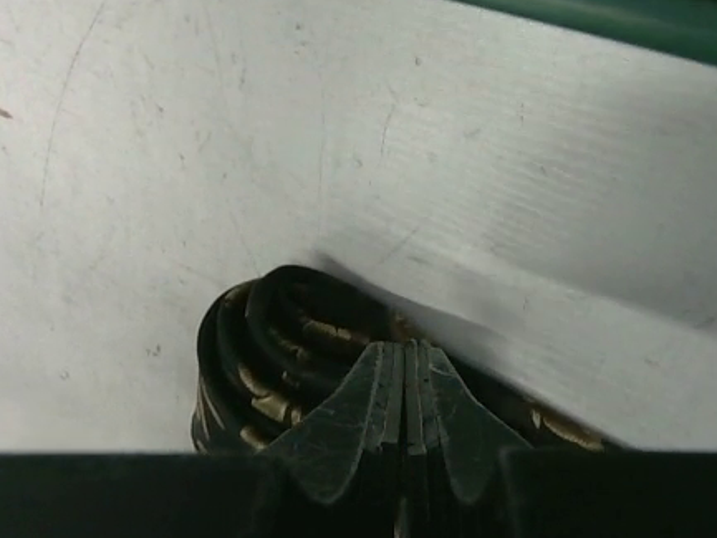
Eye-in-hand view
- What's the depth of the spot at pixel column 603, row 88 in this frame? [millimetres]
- 141mm
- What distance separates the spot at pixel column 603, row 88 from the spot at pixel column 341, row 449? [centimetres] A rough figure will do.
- 10cm
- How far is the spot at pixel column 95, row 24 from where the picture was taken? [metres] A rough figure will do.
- 0.22m
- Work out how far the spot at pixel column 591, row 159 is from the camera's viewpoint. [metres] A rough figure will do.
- 0.15m
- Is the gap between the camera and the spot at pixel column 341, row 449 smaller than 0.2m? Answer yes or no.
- Yes
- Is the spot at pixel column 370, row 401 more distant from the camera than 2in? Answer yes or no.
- Yes
